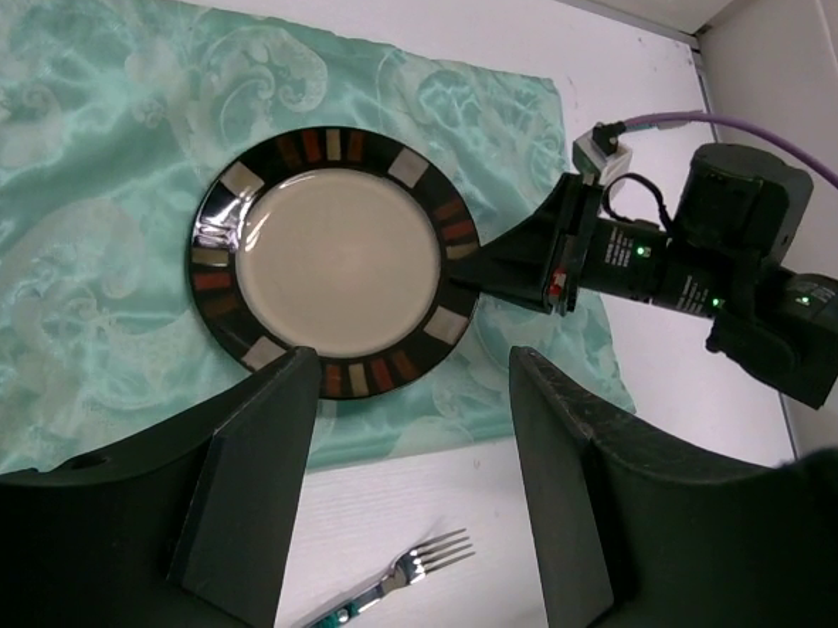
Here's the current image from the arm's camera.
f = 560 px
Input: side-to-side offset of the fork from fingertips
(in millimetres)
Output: 15 right
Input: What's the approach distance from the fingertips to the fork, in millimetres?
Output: 39
